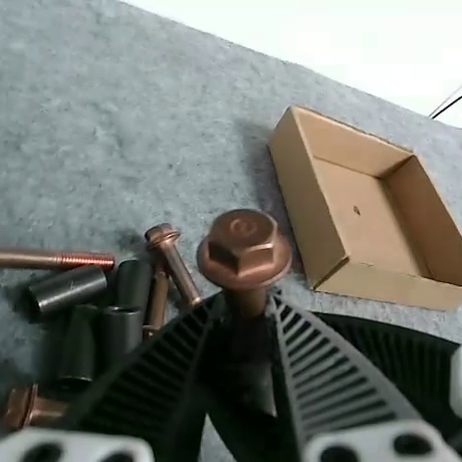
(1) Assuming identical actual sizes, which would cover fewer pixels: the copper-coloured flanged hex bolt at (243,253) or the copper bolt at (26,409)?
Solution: The copper bolt
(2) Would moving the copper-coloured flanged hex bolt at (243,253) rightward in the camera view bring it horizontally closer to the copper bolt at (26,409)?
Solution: No
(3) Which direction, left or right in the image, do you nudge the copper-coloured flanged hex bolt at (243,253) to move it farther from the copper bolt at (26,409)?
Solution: Right
